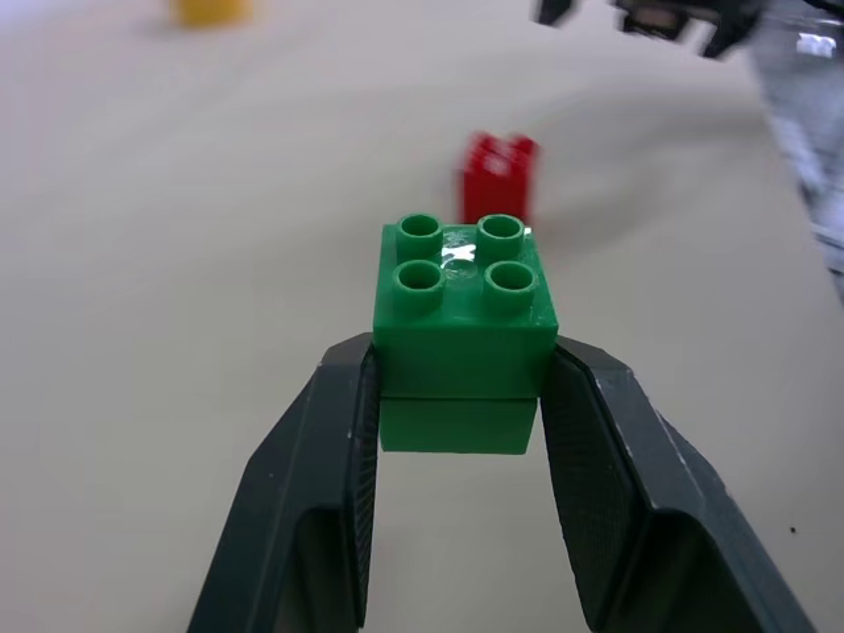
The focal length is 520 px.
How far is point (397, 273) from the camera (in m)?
0.093
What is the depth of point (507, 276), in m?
0.095
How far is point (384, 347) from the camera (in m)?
0.092
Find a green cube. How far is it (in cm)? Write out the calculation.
Pixel: (464, 329)
Edge pixels: (376, 307), (553, 307)
Apparent size = 553 - 376 = 177 px
Real size ≈ 3.1 cm
Depth = focal length * real size / apparent size = 520 * 3.1 / 177 = 9.1 cm
